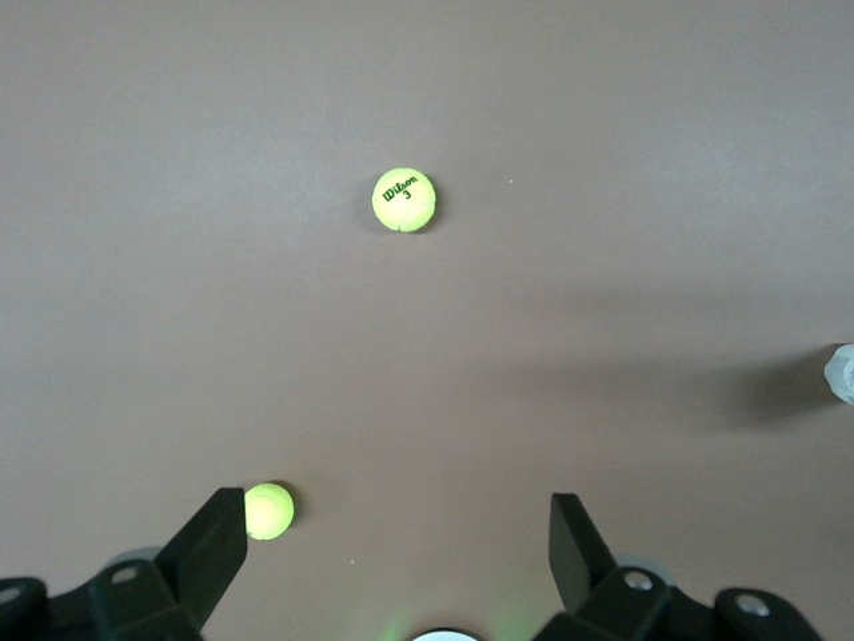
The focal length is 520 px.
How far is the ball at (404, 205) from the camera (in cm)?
54.5
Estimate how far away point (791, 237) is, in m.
0.592
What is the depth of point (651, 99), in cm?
57.0
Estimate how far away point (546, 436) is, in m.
0.650
